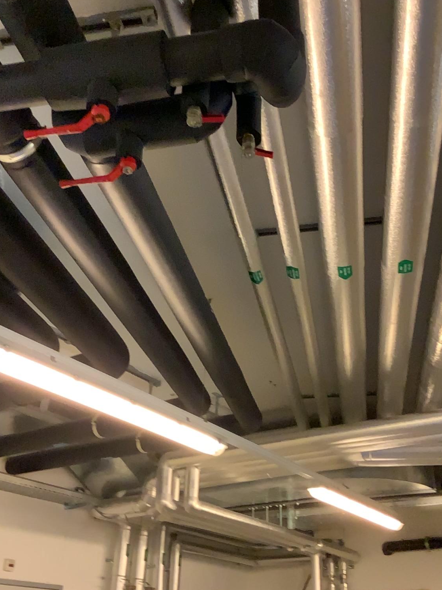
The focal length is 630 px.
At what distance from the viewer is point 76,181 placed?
1.89 metres

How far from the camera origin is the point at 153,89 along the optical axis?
1.37 metres

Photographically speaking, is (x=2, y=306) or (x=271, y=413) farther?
(x=271, y=413)

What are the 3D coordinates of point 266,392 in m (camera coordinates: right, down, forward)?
(0.31, 0.66, 4.30)

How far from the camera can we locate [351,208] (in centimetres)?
252

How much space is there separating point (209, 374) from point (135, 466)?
196 centimetres

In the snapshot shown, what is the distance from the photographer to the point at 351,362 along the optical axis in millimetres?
3774

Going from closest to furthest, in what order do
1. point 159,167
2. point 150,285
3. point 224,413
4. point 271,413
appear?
point 150,285
point 159,167
point 224,413
point 271,413

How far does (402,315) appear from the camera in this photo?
3391 millimetres

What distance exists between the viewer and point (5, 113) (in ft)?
5.30

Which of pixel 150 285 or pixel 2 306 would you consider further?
pixel 2 306

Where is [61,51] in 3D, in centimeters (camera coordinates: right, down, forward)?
(-36, -55, 144)

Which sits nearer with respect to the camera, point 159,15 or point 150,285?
point 159,15

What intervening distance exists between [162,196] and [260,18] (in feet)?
3.95

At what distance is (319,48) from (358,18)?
0.13m

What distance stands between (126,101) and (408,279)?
6.55 feet

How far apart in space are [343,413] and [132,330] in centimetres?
249

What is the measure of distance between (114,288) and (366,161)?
115 cm

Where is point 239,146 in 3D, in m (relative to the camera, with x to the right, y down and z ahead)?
(0.06, -0.46, 1.96)

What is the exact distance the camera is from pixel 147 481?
5029 mm

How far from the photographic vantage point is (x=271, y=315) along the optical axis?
11.9 feet

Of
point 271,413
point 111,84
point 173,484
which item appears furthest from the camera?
point 173,484

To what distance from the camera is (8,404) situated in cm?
371
